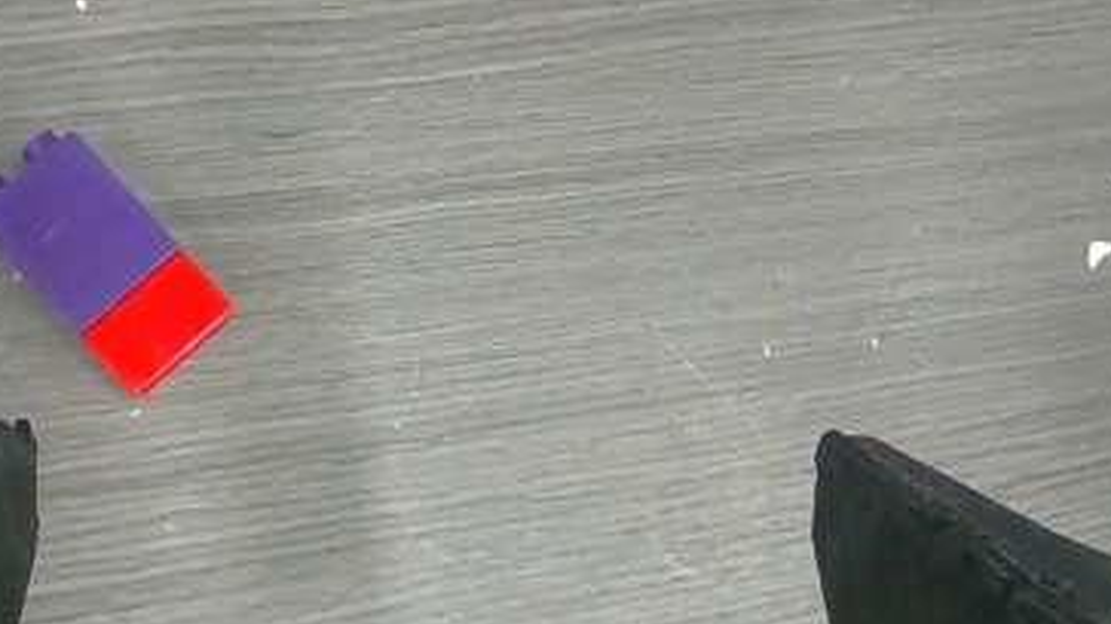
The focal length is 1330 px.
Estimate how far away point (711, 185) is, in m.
0.38
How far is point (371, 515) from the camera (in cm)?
34.7
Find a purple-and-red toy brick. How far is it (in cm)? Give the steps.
Position in the image: (68, 227)
Endpoints: (18, 171), (188, 355)
Size in pixels = sqrt((188 - 18)^2 + (355 - 171)^2) = 251 px
True size ≈ 5.8 cm
Depth = focal length * true size / size in pixels = 1330 * 5.8 / 251 = 30.7 cm
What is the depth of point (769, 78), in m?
0.39
